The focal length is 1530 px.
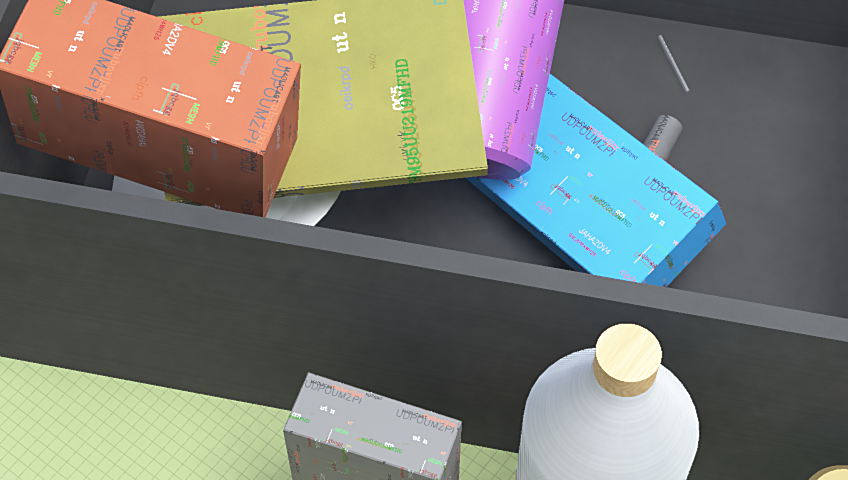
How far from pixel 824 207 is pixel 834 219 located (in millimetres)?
12

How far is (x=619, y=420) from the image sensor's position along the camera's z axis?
71.7 cm

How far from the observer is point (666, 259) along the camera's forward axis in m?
1.010

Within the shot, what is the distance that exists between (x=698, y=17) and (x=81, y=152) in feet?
1.690

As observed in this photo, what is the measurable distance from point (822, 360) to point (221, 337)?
14.36 inches

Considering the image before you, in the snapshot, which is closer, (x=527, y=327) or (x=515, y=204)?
(x=527, y=327)

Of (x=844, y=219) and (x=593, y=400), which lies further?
(x=844, y=219)

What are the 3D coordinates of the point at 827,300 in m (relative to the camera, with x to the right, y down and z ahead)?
(0.282, 0.042, 1.068)

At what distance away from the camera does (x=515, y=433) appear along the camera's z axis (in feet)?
3.231

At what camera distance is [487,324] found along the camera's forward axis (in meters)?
0.869

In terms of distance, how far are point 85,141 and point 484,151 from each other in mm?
243

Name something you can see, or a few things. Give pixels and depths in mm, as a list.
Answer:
- box (152, 101): 855 mm

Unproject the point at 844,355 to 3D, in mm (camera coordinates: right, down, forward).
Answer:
(225, 62, 818)

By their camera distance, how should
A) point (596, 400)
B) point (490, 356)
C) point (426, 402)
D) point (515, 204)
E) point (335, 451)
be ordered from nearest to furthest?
point (596, 400) → point (335, 451) → point (490, 356) → point (426, 402) → point (515, 204)

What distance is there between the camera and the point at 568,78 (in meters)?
1.170

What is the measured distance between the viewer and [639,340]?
0.703m

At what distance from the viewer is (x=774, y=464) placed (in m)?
0.947

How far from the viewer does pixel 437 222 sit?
3.615 feet
